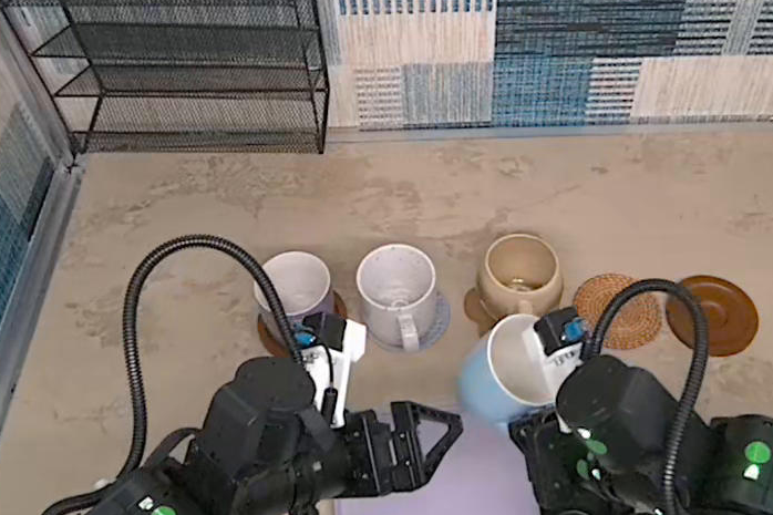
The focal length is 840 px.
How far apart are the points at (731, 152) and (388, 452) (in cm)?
77.2
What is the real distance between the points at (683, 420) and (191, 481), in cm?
33.5
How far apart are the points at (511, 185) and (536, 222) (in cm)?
7.4
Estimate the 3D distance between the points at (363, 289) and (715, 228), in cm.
49.8
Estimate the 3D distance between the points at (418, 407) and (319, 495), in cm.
9.9
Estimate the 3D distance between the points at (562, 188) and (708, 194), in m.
0.199
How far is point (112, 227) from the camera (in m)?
1.138
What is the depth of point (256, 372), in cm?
57.8
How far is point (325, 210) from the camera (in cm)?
114.9
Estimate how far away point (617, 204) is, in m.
1.134
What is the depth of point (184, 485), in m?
0.582
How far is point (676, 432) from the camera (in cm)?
54.4
